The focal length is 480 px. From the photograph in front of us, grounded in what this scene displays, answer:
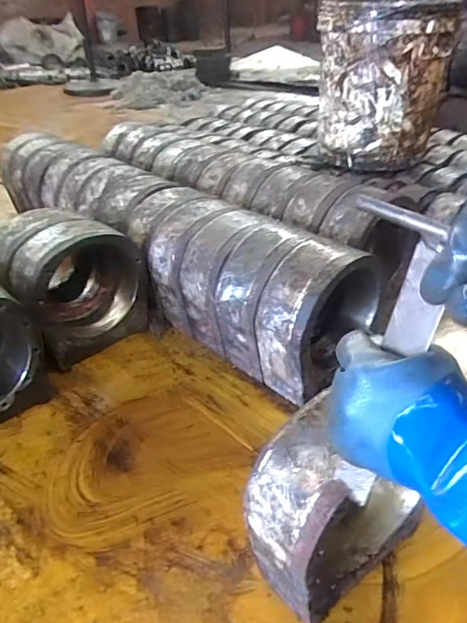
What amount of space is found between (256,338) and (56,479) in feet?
1.189

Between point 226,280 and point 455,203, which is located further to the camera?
point 455,203

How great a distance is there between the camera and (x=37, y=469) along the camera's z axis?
0.693 meters

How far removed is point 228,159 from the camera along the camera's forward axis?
3.808 ft

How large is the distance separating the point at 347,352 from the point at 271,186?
0.730 metres

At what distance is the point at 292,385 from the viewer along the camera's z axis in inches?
30.14

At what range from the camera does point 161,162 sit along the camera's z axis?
4.025 feet

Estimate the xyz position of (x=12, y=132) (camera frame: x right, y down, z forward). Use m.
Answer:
(-1.064, -0.860, 2.343)

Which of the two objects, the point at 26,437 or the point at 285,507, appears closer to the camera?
the point at 285,507

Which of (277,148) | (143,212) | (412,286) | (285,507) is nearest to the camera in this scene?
(412,286)

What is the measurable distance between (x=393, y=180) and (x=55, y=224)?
79.3cm

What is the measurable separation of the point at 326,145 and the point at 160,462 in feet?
2.935

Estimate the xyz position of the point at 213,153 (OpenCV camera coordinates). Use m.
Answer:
(-0.050, -0.397, 1.216)

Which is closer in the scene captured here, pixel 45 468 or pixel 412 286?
pixel 412 286

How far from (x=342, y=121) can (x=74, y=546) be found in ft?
3.452

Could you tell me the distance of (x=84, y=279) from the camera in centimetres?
99.9

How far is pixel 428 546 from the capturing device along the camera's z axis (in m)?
0.580

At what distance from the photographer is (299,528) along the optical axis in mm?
422

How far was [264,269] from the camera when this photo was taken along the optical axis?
74.2 centimetres

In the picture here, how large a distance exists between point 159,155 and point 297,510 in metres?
1.041

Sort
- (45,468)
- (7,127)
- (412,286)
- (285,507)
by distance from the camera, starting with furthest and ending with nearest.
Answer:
(7,127), (45,468), (285,507), (412,286)

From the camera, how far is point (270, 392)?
2.713ft

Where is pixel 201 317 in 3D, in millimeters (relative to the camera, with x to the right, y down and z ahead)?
(-57, 10, 865)
